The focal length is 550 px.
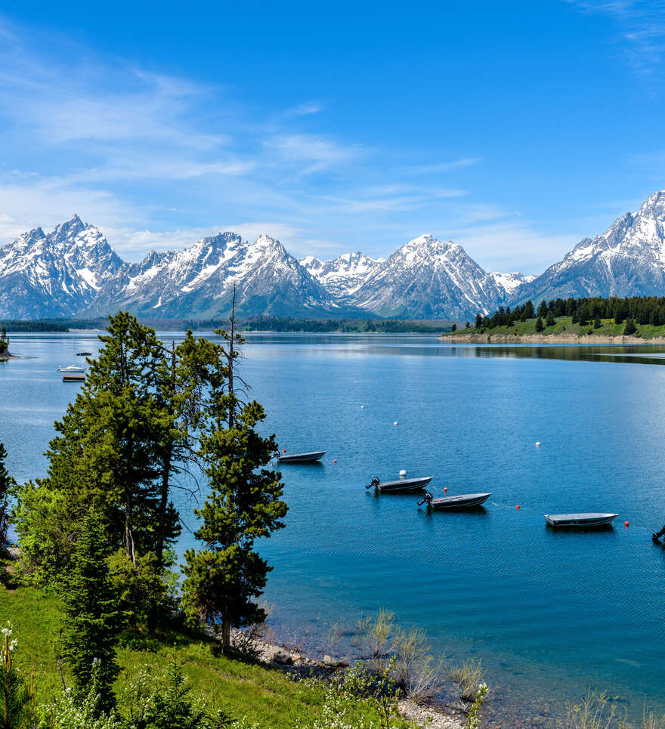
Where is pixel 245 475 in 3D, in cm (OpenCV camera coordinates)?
(-556, 714, 3559)

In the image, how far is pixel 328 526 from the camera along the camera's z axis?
63.2 metres

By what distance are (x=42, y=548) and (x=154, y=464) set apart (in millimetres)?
9612

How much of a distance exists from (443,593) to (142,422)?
2829cm

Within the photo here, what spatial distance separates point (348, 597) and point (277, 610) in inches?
237

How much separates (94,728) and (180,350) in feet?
81.4

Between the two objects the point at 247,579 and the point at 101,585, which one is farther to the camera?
the point at 247,579

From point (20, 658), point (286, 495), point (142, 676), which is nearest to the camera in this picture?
point (142, 676)

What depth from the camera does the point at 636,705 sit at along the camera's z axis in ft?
107

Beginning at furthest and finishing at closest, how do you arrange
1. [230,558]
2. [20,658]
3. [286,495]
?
1. [286,495]
2. [230,558]
3. [20,658]

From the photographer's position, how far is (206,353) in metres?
36.3

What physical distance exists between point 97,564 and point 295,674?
16.6 m

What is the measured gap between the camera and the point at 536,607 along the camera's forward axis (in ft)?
144

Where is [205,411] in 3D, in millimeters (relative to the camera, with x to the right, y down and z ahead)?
(-8493, 3125, 36938)

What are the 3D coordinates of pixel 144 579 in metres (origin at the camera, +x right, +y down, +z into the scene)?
(-11.74, 13.42, 34.62)

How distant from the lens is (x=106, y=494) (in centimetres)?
3728

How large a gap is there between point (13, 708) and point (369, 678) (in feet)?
79.4

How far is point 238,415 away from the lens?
35656 mm

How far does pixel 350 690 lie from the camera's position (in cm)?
3120

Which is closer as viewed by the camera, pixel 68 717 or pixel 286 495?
pixel 68 717

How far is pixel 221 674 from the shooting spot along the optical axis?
1235 inches

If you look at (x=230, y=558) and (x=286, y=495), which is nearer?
(x=230, y=558)

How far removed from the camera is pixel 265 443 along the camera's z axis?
1436 inches
